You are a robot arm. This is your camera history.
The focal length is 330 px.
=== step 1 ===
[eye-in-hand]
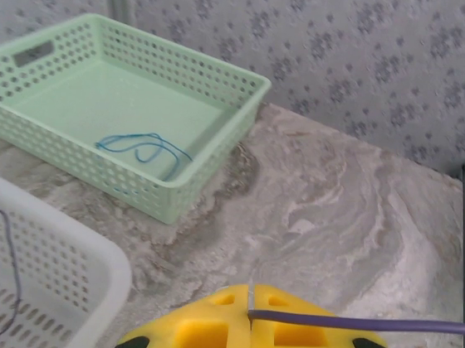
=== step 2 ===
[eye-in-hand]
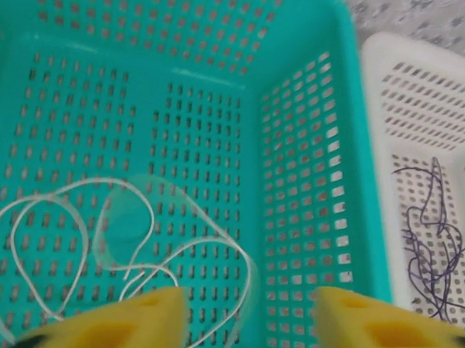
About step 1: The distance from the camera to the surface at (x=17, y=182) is 39.8 centimeters.
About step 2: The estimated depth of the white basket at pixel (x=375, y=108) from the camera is 21.8 centimeters.
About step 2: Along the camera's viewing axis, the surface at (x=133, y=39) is 26.4 centimeters out.
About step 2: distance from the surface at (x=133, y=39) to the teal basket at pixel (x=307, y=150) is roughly 16.3 centimeters
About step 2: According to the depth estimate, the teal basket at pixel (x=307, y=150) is 23.7 centimeters from the camera.
